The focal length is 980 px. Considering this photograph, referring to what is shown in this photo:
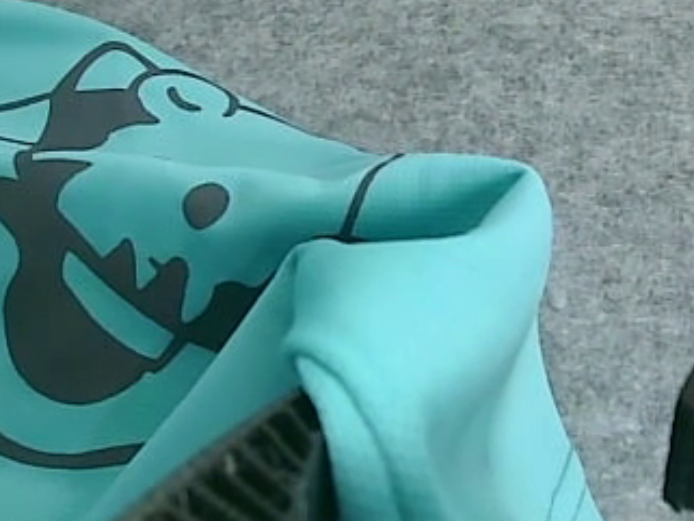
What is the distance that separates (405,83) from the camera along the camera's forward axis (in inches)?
11.01

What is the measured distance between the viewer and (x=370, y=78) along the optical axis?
11.06 inches

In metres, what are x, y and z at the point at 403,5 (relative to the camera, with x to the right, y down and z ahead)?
(0.017, -0.077, 0.291)

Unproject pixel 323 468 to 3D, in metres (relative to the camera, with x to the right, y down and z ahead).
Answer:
(-0.003, 0.023, 0.114)

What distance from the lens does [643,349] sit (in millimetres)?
242

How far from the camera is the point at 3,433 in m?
0.224

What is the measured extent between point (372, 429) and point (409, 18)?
19.5cm

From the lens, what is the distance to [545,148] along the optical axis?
0.879ft

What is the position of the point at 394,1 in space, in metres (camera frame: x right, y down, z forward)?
(0.014, -0.078, 0.291)

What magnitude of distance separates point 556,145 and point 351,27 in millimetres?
71

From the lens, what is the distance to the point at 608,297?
0.815 feet

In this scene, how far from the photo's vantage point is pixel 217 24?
29.3 centimetres

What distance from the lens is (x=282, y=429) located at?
0.116 metres

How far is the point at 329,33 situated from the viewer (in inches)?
11.35

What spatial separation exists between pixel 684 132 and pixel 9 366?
0.595ft

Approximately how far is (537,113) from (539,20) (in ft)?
0.107
